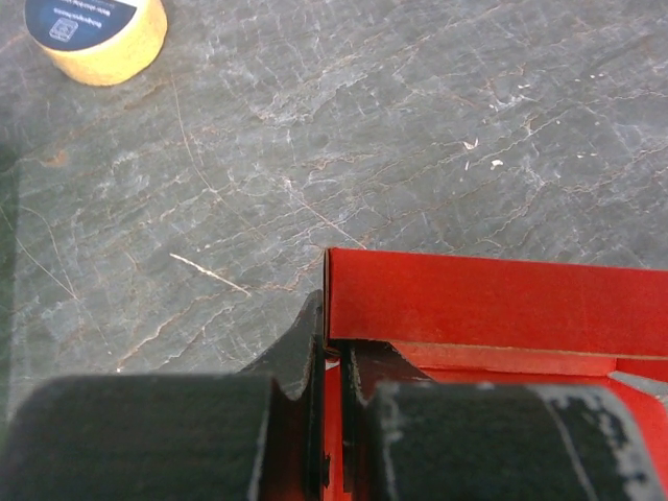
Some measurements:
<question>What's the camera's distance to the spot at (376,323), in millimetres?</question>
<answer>~93 millimetres.</answer>
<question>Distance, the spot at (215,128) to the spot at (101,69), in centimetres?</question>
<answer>~10.6 centimetres.</answer>
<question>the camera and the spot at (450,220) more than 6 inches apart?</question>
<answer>Yes.</answer>
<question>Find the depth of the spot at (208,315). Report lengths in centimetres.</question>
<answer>~28.7 centimetres.</answer>
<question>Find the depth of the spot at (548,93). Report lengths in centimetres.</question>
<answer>~33.0 centimetres.</answer>
